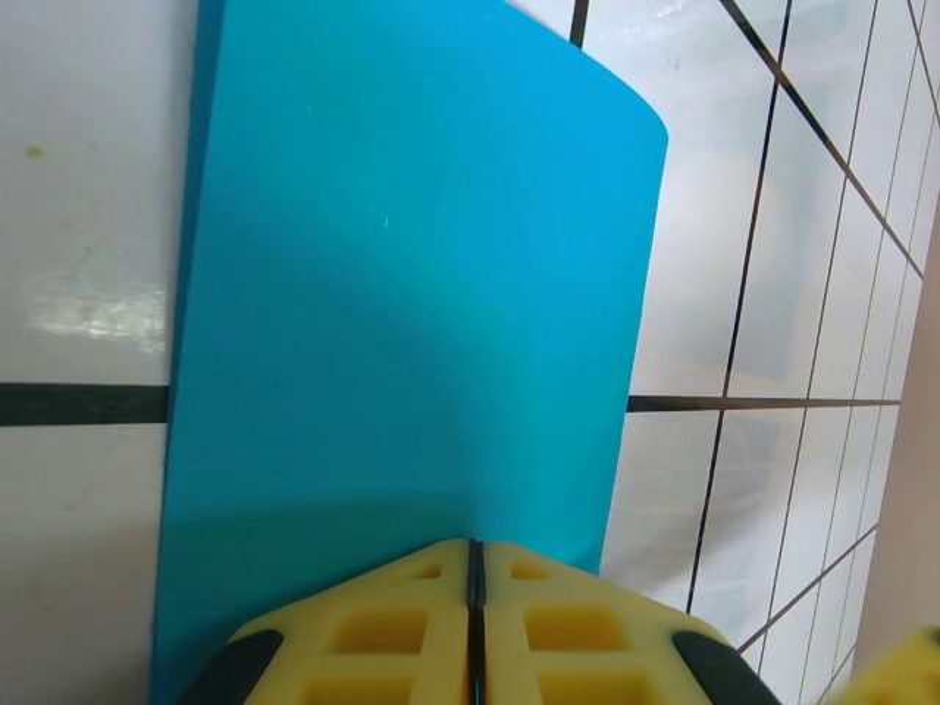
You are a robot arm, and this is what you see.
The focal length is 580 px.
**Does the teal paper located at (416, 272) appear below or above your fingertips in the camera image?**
Above.

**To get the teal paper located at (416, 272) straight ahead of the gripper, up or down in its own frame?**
Up.

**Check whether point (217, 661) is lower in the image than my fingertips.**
Yes.

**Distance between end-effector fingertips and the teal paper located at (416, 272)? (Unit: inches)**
About 1.9 inches.

